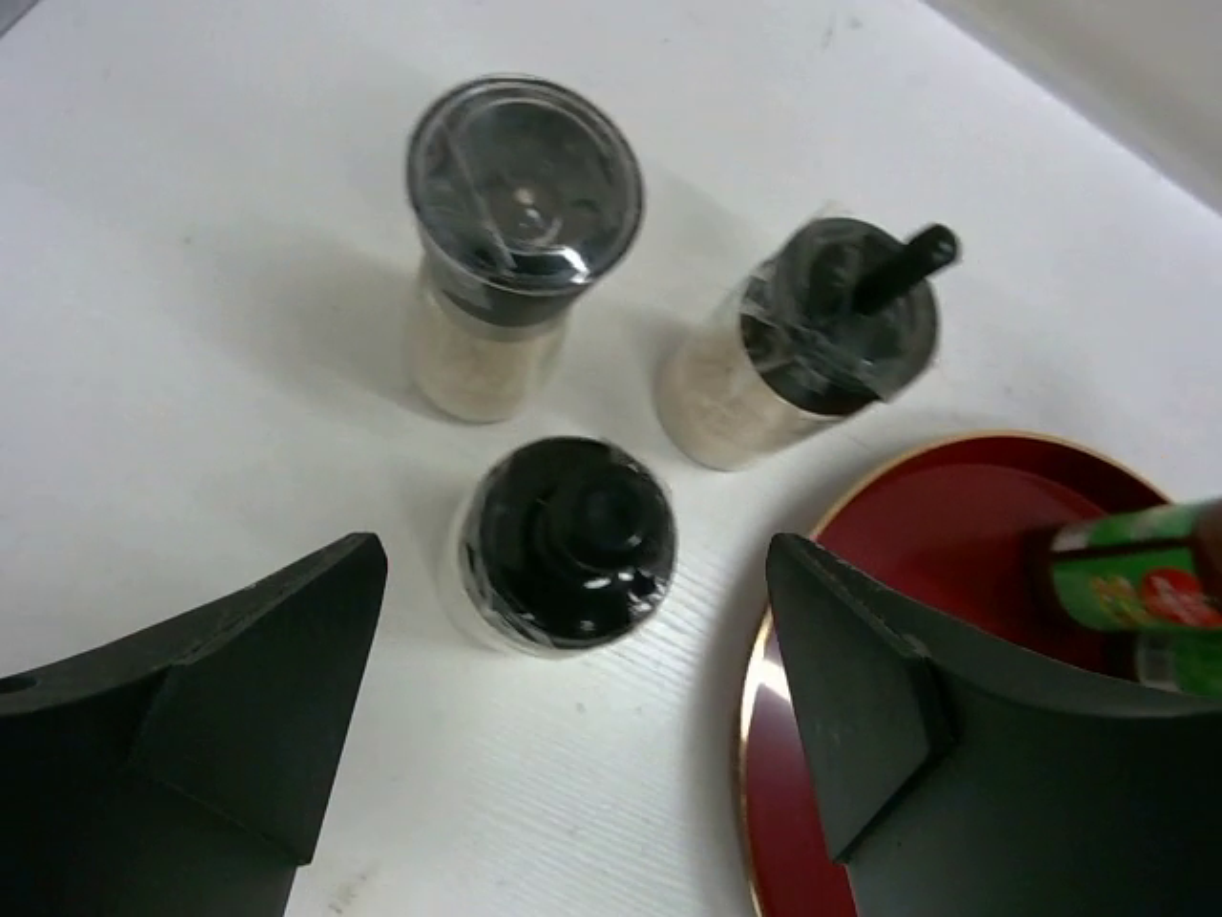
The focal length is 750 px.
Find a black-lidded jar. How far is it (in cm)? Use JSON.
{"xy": [568, 541], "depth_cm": 17.2}
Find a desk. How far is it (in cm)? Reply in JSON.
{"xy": [191, 383], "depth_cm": 28.3}
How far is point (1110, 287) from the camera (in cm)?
41.9
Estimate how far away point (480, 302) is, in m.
0.202
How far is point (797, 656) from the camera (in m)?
0.129
